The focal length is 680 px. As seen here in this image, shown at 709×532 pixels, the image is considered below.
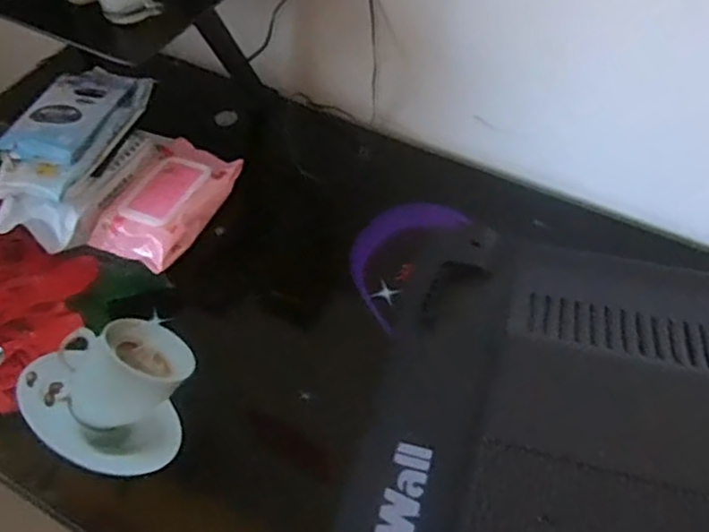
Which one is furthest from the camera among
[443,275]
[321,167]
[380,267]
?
[321,167]

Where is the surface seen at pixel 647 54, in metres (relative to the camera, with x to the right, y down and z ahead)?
(0.275, -0.198, 0.636)

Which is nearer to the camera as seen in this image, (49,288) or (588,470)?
(588,470)

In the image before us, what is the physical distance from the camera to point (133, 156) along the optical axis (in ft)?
2.38

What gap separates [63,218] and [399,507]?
44.6 centimetres

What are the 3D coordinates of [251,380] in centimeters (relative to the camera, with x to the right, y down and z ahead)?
(-9.5, 10.5, 62.6)

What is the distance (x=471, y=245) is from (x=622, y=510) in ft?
0.86

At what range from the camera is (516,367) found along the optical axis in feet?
1.73

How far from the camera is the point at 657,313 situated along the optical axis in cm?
57.3

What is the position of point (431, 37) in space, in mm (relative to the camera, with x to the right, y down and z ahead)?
(80, -239, 708)

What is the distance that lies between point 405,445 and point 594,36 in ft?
1.39

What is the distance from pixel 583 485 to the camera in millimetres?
465

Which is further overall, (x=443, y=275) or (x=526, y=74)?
(x=526, y=74)

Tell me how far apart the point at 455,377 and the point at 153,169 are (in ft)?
1.30

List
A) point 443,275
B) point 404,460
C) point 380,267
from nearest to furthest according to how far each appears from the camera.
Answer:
point 404,460, point 443,275, point 380,267

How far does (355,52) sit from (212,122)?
209mm

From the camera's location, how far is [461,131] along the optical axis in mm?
762

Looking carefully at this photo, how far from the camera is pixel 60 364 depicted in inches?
25.05

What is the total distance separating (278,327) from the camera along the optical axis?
670mm

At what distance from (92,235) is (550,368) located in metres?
0.46

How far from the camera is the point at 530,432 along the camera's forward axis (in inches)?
19.47

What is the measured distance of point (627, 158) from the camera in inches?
27.79

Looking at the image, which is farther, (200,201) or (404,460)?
(200,201)
